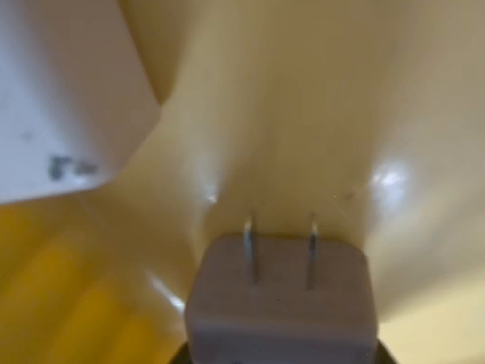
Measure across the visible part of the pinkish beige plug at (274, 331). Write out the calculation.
True span ≈ 4.3 cm
Endpoints: (185, 317), (376, 348)
Span in pixels = sqrt((376 - 185)^2 + (348 - 317)^2) = 193 px
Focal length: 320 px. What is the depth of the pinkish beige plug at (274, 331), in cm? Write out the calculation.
Distance = focal length * true span / span in pixels = 320 * 4.3 / 193 = 7.1 cm
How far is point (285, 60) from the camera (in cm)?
6.3
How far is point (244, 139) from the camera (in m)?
0.076
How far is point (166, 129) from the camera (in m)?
0.077
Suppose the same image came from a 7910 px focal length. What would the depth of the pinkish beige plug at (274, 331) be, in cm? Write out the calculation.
Distance = focal length * true span / span in pixels = 7910 * 4.3 / 193 = 176.2 cm
